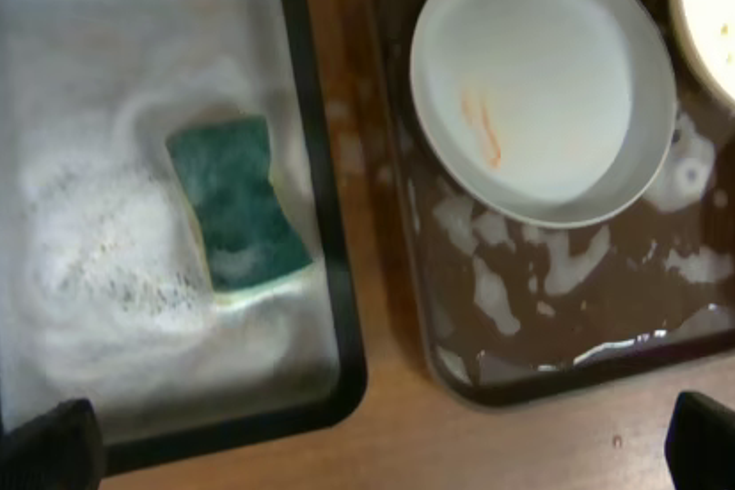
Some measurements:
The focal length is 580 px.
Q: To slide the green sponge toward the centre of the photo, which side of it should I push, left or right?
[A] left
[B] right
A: A
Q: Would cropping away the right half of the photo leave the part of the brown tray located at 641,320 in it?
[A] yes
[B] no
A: B
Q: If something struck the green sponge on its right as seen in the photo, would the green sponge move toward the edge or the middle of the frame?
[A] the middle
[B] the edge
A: B
